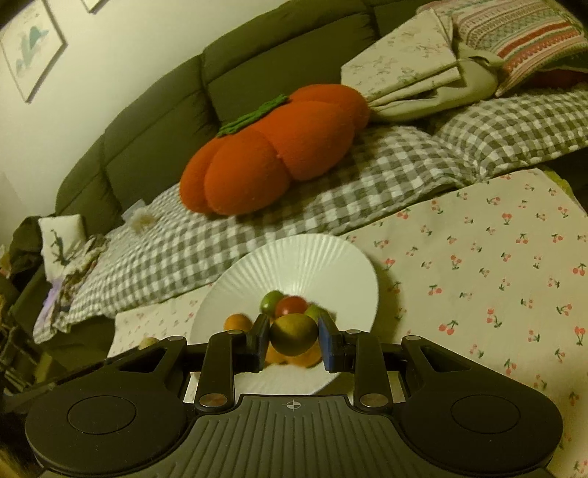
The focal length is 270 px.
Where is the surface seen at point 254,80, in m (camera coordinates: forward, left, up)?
(0.727, 0.127, 0.543)

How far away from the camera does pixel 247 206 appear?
0.374m

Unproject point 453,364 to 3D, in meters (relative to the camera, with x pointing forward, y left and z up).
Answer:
(0.068, -0.048, -0.033)

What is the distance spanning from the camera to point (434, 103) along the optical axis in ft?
1.253

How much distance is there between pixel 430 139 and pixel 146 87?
1137 millimetres

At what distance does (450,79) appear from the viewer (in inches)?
13.38

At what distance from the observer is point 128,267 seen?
1.670 feet

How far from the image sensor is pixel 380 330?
0.795 feet

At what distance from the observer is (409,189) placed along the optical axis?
12.55 inches

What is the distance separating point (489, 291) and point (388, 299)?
104mm

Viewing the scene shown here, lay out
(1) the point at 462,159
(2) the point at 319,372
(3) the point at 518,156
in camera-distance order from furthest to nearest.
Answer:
(1) the point at 462,159, (3) the point at 518,156, (2) the point at 319,372

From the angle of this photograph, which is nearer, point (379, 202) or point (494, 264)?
point (494, 264)

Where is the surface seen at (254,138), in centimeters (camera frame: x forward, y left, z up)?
(36.2, 5.7, 16.5)

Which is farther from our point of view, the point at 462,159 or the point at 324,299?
the point at 462,159

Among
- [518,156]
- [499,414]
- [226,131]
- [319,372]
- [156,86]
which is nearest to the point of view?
[499,414]

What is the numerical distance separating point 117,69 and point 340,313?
53.32 inches

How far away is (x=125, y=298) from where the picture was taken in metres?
0.492

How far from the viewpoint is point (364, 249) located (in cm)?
32.0

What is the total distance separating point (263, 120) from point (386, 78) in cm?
27.3

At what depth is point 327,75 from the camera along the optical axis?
2.175 ft

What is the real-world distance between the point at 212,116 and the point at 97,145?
0.680m

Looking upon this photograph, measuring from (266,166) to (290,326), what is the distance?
0.883ft
